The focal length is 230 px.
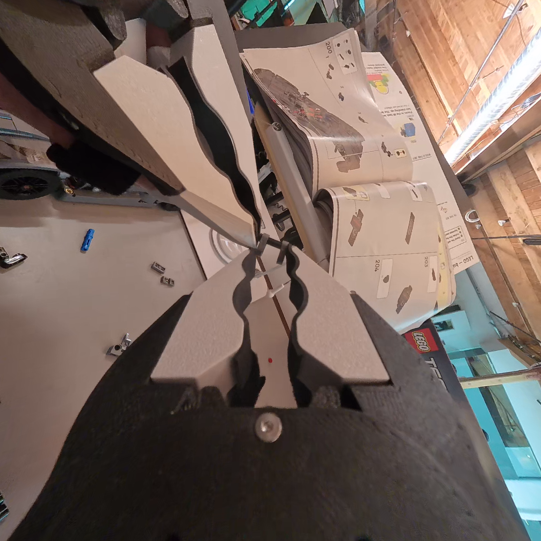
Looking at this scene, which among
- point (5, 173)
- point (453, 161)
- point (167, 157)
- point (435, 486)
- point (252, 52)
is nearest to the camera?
point (435, 486)

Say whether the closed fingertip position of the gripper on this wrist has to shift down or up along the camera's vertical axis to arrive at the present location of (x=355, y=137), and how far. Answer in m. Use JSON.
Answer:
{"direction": "up", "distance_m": 0.165}

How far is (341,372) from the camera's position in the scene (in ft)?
0.212

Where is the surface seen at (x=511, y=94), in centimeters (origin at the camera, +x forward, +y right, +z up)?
(238.5, 253.0, 184.6)

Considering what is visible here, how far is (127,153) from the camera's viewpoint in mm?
76

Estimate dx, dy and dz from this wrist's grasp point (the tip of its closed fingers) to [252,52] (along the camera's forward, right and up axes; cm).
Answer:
(17.5, -2.7, 30.0)

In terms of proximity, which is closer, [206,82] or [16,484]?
[206,82]

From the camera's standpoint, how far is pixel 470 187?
4.625m

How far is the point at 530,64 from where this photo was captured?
202.2 cm

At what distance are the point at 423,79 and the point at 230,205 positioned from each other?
272.22 inches

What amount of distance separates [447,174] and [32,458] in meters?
0.613

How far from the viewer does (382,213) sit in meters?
0.288

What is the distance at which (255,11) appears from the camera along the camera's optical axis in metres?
2.017

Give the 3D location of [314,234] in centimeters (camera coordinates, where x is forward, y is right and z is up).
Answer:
(29.2, 5.6, 4.7)

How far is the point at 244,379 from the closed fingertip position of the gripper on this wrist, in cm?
24.5

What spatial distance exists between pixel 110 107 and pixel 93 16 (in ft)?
0.081

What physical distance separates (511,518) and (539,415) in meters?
6.955

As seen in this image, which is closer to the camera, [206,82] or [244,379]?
[206,82]

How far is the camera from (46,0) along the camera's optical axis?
2.26 inches

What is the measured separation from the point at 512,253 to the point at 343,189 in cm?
647.4

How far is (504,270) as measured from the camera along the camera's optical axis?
488.7cm

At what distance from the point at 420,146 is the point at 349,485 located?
508mm

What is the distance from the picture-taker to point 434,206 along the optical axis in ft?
1.091

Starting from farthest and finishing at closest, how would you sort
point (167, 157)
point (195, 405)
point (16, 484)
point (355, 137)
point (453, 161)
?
point (453, 161) → point (355, 137) → point (16, 484) → point (167, 157) → point (195, 405)

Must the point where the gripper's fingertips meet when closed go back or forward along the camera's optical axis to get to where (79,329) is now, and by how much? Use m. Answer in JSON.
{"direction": "forward", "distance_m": 0.039}

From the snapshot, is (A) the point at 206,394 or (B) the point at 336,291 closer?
(A) the point at 206,394

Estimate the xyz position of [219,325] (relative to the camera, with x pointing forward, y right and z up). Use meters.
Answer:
(0.079, -0.018, -0.019)
